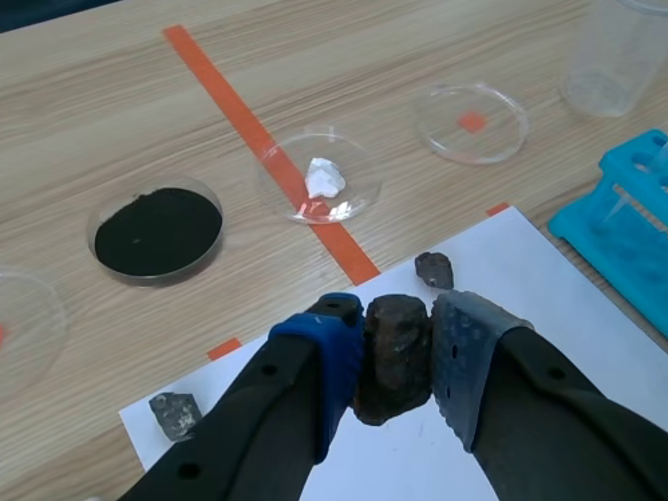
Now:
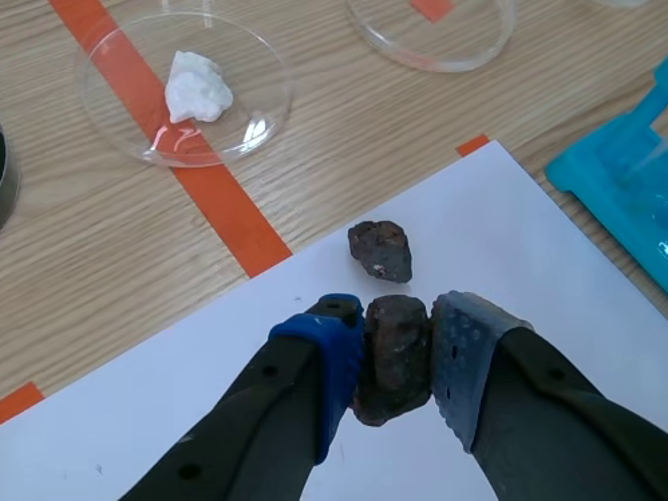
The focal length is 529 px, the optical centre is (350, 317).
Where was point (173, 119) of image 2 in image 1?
[310, 196]
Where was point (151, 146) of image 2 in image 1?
[298, 212]
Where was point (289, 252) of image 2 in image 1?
[379, 272]
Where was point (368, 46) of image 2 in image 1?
[429, 150]
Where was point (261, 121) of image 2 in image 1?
[361, 196]
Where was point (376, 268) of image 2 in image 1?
[431, 280]
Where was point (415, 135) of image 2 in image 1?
[459, 204]
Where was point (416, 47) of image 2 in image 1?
[461, 149]
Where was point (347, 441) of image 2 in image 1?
hidden
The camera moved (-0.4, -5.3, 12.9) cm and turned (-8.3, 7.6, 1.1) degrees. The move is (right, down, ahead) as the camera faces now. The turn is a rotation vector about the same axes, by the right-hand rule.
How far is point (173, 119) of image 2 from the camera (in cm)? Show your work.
Same point in image 1: (310, 196)
Lens distortion: small
Without the rotation = (310, 196) rotated by (8.3, -7.6, -1.1) degrees = (231, 110)
Shift in x = 231 - 173 = 58 px
Pixels from centre = 231 - 350 = -119 px
Depth = (focal length * move right - pixels from centre * move ahead) / shift = (529 * (-0.4) - (-119) * 12.9) / 58 = (-211.6 - (-1535.1)) / 58 = 1323.5 / 58 = 22.8 cm
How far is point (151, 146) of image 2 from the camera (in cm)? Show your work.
Same point in image 1: (298, 212)
Lens distortion: small
Without the rotation = (298, 212) rotated by (8.3, -7.6, -1.1) degrees = (219, 128)
Shift in x = 219 - 151 = 68 px
Pixels from centre = 219 - 350 = -131 px
Depth = (focal length * move right - pixels from centre * move ahead) / shift = (529 * (-0.4) - (-131) * 12.9) / 68 = (-211.6 - (-1689.9)) / 68 = 1478.3 / 68 = 21.7 cm
